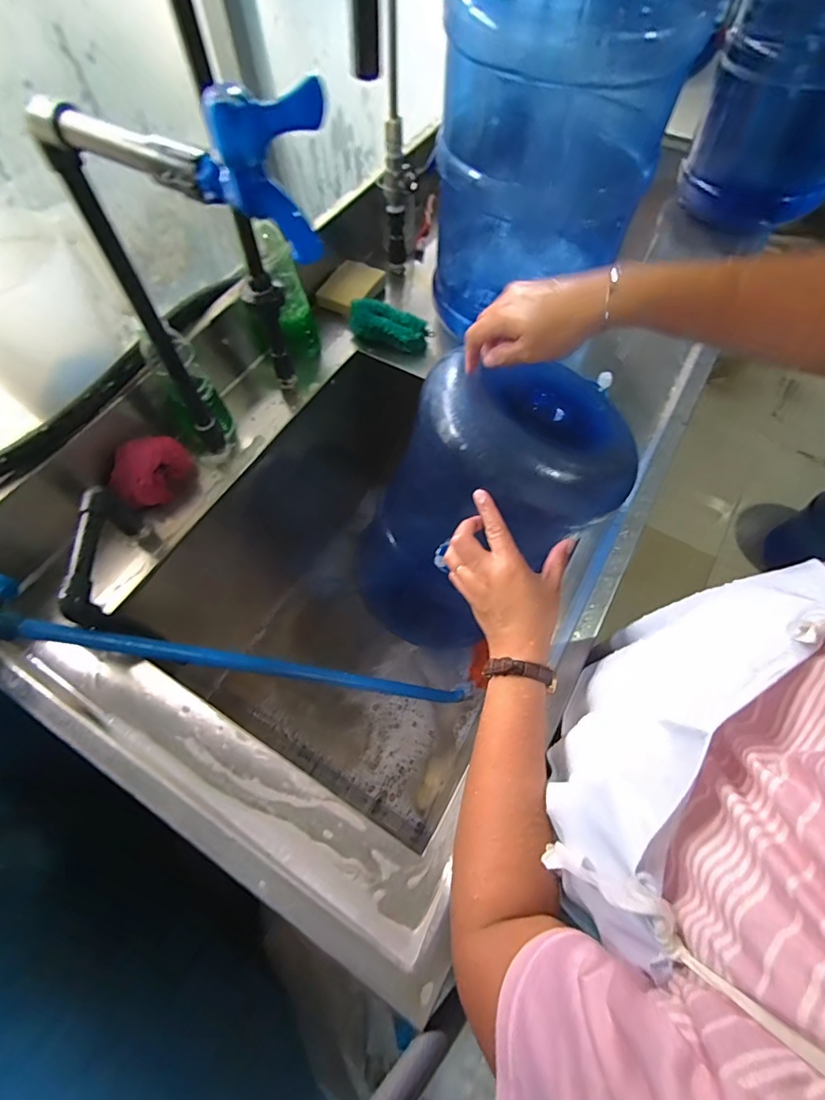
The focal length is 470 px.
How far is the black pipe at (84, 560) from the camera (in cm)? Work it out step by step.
Edges: (95, 486), (127, 636)
True span across the line of sight ≈ 16.3 cm
Apparent span = √((127 - 95)² + (636 - 486)²) = 153 px
Distance from the camera = focal length · true span / apparent span = 470 · 16.3 / 153 = 50.1 cm
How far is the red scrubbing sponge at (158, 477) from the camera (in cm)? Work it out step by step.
Edges: (110, 473), (197, 473)
True span across the line of sight ≈ 11.0 cm
Apparent span = 197 - 110 = 87 px
Distance from the camera = focal length · true span / apparent span = 470 · 11.0 / 87 = 59.4 cm
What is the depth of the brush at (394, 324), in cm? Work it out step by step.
Edges: (348, 317), (428, 337)
True span across the line of sight ≈ 12.6 cm
Apparent span = √((428 - 348)² + (337 - 317)²) = 82 px
Distance from the camera = focal length · true span / apparent span = 470 · 12.6 / 82 = 72.2 cm
